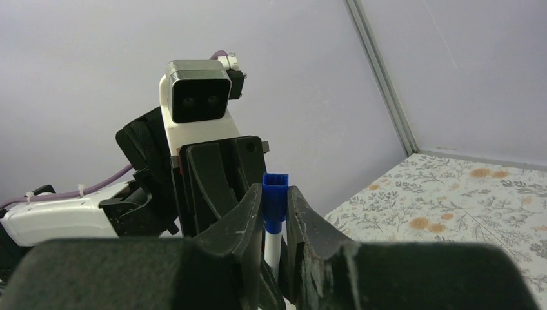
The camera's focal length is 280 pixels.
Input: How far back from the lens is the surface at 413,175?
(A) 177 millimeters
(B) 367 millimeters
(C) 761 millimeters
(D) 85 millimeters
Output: (C)
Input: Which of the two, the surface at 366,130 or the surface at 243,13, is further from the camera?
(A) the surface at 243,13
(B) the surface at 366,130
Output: (B)
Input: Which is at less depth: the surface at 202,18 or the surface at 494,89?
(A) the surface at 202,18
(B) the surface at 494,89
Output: (B)
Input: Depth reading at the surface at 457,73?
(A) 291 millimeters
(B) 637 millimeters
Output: (B)
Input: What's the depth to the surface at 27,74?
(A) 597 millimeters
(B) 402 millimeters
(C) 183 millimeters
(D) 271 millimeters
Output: (A)
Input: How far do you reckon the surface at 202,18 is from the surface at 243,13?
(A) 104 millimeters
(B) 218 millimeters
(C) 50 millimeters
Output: (A)
